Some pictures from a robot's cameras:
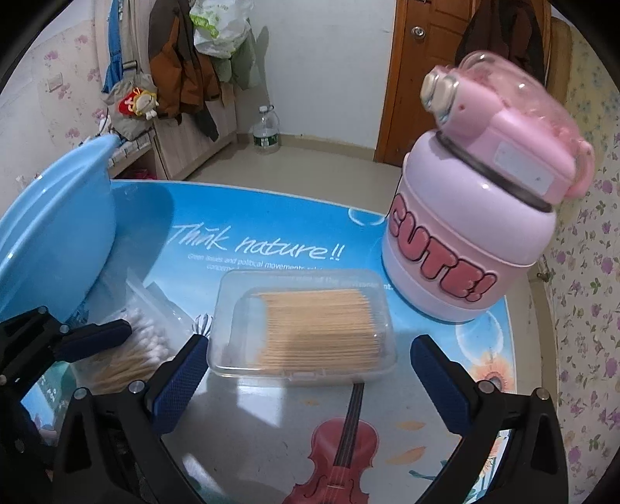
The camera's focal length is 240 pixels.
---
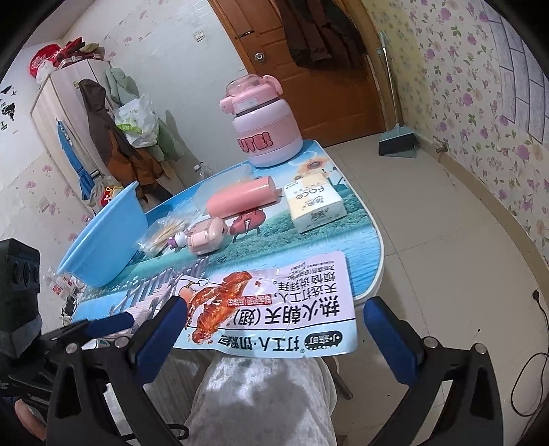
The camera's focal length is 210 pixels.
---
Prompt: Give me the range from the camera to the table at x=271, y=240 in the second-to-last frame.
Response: 7.4 inches

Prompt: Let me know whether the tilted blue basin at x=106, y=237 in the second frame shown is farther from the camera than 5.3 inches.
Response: yes

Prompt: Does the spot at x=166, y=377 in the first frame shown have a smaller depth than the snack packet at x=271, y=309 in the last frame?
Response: yes

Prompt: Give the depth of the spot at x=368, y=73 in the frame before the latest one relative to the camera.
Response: 38.0 inches

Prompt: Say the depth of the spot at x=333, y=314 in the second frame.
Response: 4.7 inches

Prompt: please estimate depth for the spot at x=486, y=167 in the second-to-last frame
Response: 3.0 inches

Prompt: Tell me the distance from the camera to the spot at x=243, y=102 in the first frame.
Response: 51.1 inches

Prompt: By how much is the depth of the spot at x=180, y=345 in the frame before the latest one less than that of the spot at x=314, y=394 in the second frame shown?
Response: 1.3 inches

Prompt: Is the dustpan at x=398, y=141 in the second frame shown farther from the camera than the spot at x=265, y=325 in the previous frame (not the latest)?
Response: yes

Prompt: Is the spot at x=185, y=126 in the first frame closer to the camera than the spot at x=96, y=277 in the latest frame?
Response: no

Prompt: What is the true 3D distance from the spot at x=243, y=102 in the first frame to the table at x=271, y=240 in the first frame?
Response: 63.8 inches

